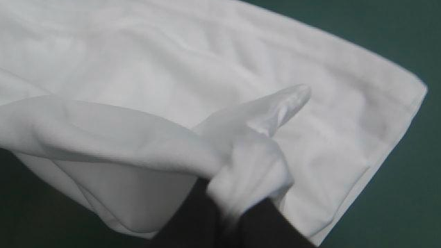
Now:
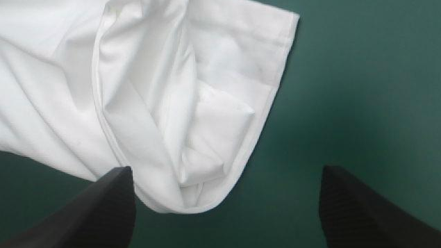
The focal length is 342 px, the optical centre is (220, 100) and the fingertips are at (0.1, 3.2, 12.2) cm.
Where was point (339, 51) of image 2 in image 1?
out of view
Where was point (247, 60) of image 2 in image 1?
[373, 116]
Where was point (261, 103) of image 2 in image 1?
[374, 159]
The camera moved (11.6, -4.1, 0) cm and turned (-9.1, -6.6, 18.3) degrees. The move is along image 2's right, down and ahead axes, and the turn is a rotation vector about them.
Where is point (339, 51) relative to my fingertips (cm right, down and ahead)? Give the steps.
Same point in image 1: out of view, so can't triangulate
Estimated depth ≈ 22.0 cm
Right of the camera = (x − centre x) × depth / focal length = (339 − 220) × 22.0 / 342 = 7.7 cm
Down from the camera = (y − centre y) × depth / focal length = (51 − 100) × 22.0 / 342 = -3.2 cm
From the fingertips = (right, down, depth) − fingertips = (7.7, -3.2, 22.0) − (0.1, 3.2, 12.2) = (7.6, -6.4, 9.8) cm
Is that point where the fingertips would close? no
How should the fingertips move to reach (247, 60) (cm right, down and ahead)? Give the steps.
Same point in image 1: (373, 116)
Lens distortion: small
Without the rotation = (373, 116) rotated by (9.1, 6.6, -18.3) degrees = (414, 2)
Parallax in x = 414 − 247 = 167 px
Pixels from centre = 414 − 220 = 194 px
Depth = (focal length × move right − pixels from centre × move ahead) / parallax = (342 × 11.6 − 194 × 0) / 167 = (3967.2 − 0) / 167 = 3967.2 / 167 = 23.8 cm
Right of the camera = (x − centre x) × depth / focal length = (247 − 220) × 23.8 / 342 = 1.9 cm
Down from the camera = (y − centre y) × depth / focal length = (60 − 100) × 23.8 / 342 = -2.8 cm
From the fingertips = (right, down, depth) − fingertips = (1.9, -2.8, 23.8) − (0.1, 3.2, 12.2) = (1.8, -6.0, 11.6) cm
Is that point where the fingertips would close? no
